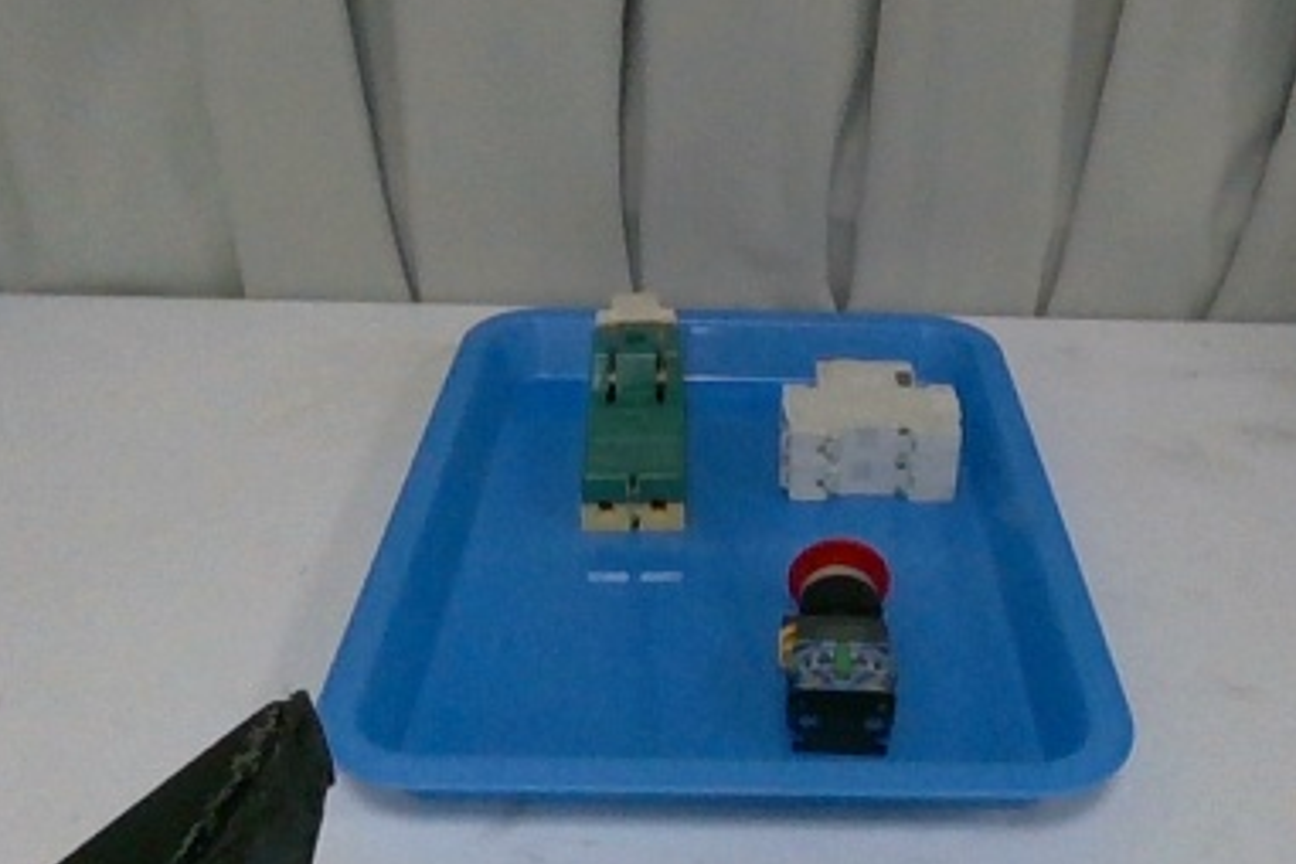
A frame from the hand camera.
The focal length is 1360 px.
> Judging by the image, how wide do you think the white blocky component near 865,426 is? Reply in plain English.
I'd put it at 3.0 inches.
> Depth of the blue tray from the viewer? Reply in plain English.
19.8 inches.
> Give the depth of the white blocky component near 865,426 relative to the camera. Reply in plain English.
It's 22.7 inches away.
